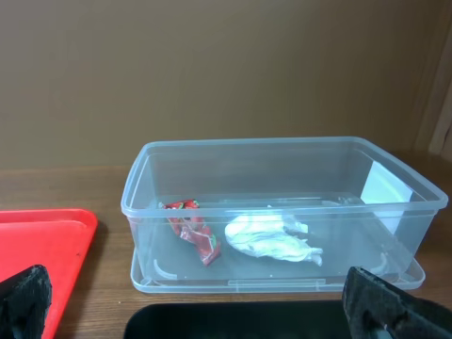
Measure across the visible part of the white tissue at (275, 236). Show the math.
Real span ≈ 8.6 cm
Edges: (225, 230), (306, 241)
Span in pixels = √((306 - 225)² + (241 - 230)²) = 82 px
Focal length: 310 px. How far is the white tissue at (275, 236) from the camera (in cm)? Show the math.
Depth = focal length · real span / span in pixels = 310 · 8.6 / 82 = 32.5 cm
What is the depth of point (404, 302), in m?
0.069
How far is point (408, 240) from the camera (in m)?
0.309
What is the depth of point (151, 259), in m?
0.318
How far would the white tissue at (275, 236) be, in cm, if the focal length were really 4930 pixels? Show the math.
Depth = focal length · real span / span in pixels = 4930 · 8.6 / 82 = 517.0 cm
